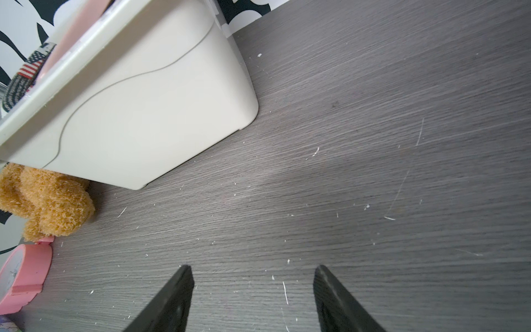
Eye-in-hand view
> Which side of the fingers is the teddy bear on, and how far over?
381 millimetres to the left
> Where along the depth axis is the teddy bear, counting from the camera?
330 millimetres
